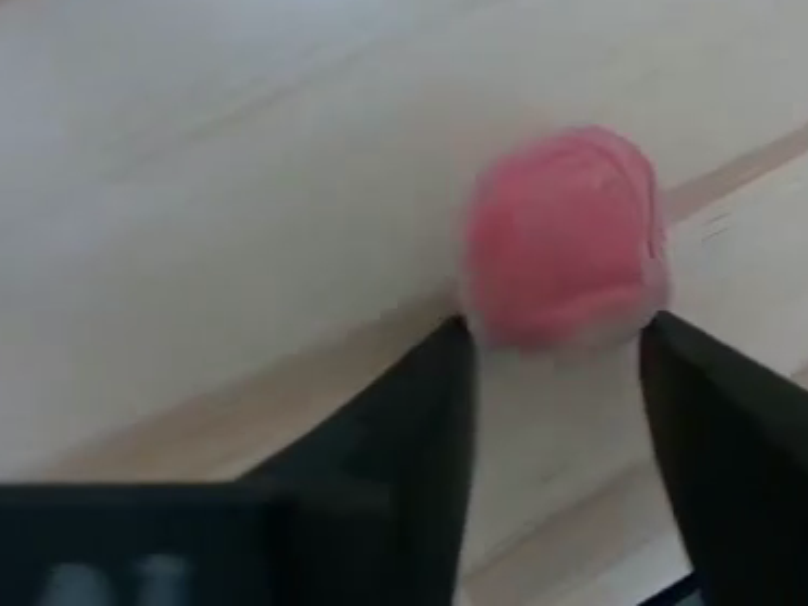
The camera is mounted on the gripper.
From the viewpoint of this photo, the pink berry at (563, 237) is 11 cm away.
